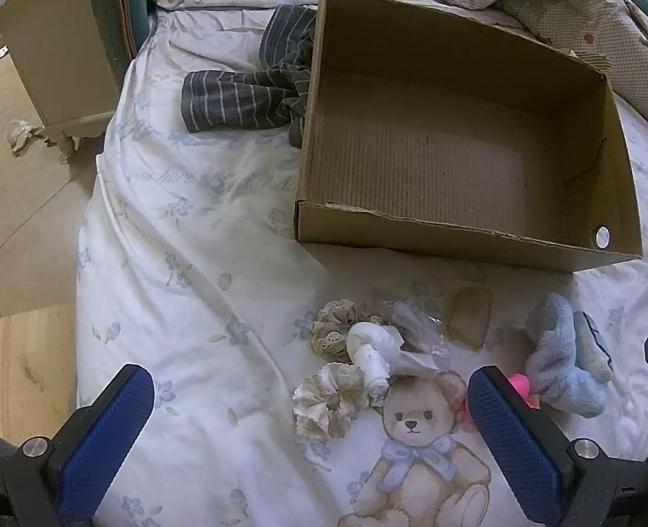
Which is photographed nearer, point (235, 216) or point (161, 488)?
point (161, 488)

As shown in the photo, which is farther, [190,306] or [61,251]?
[61,251]

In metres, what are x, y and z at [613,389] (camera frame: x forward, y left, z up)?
(0.251, -0.263, -0.115)

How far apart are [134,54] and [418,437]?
634 millimetres

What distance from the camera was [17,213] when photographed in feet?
2.701

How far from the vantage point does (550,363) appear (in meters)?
0.231

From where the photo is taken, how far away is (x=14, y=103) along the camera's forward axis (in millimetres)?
1042

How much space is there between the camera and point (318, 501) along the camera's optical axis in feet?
0.661

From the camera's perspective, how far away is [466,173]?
0.329 meters

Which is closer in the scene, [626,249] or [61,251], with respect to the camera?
[626,249]

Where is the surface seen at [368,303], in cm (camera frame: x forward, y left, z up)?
(27.7, -3.3, -3.0)

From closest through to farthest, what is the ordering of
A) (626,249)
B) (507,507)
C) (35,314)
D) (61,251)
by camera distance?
(507,507) → (626,249) → (35,314) → (61,251)

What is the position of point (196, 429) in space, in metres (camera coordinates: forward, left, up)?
(0.218, 0.083, -0.109)

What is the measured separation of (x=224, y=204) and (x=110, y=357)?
15.5 cm

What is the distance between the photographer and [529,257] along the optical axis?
267 millimetres

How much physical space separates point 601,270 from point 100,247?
49.3cm

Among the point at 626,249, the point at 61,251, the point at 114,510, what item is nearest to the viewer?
the point at 114,510

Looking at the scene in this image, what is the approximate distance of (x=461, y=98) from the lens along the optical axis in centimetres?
34.4

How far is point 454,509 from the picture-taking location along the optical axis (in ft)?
0.676

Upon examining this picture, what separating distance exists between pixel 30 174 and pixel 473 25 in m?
1.230

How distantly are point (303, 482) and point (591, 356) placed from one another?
0.227 metres

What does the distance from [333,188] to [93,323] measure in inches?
8.86

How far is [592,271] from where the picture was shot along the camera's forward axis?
32.2cm
